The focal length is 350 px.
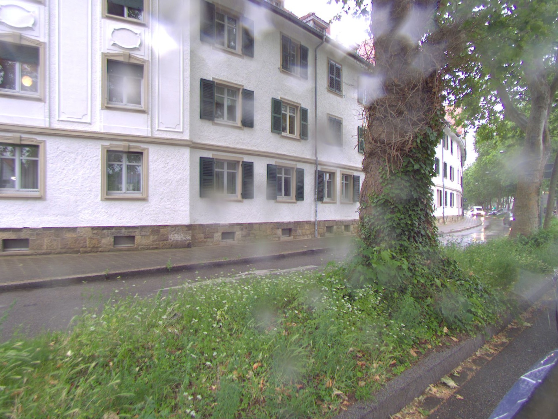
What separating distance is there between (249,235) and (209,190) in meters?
2.57

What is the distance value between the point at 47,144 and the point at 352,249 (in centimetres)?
1043

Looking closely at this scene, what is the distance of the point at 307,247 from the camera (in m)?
13.4

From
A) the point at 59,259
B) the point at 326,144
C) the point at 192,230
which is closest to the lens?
the point at 59,259

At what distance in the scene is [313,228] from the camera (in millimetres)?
17697

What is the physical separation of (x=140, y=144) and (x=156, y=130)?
746mm

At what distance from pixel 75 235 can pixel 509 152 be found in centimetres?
5485

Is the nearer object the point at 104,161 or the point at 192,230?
the point at 104,161

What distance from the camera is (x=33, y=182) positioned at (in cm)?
1081

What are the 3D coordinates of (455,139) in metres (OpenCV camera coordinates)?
(20.96, -8.02, 42.71)

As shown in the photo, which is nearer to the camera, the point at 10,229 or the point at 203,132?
the point at 10,229

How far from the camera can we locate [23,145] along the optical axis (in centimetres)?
1024

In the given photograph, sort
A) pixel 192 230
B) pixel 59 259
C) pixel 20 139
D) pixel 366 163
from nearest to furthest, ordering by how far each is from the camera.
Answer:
1. pixel 366 163
2. pixel 59 259
3. pixel 20 139
4. pixel 192 230

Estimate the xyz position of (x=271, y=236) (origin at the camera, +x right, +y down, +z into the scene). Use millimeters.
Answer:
(-359, 1167, 15490)

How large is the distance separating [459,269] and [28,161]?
492 inches

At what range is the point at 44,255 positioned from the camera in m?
10.2

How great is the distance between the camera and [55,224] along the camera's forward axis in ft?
34.7

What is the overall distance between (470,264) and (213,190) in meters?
8.96

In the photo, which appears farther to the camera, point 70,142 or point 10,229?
point 70,142

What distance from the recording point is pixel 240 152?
14320 mm

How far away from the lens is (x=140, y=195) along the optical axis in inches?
461

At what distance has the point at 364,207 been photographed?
5093 mm

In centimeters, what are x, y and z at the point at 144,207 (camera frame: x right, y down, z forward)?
(-473, -8, 1188)
